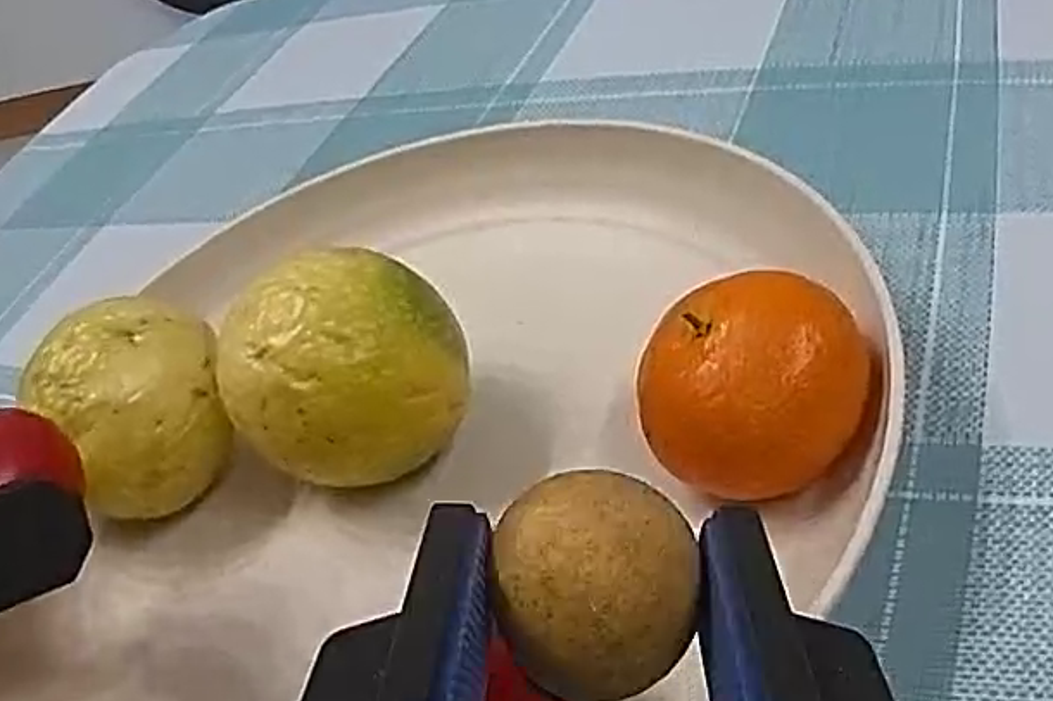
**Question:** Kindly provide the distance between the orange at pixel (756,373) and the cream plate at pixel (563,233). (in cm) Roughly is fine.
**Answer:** That's roughly 10 centimeters.

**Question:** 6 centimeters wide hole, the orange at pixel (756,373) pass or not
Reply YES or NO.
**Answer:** YES.

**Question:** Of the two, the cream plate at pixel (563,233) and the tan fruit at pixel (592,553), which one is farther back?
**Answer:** I'd go with the cream plate.

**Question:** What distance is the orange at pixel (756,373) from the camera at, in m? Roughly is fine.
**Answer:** The orange at pixel (756,373) sits about 0.17 meters away.

